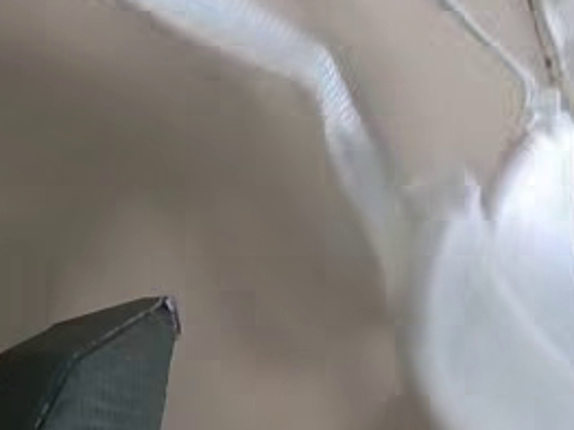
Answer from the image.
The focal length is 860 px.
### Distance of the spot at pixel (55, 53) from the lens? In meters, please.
0.121 meters

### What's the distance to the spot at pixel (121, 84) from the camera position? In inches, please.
5.1 inches

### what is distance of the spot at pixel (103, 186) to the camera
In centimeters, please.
12.0 centimeters

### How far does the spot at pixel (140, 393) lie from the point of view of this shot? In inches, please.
3.5 inches

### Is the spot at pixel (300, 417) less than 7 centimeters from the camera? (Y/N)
N

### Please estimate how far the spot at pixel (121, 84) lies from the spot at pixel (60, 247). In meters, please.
0.029 meters

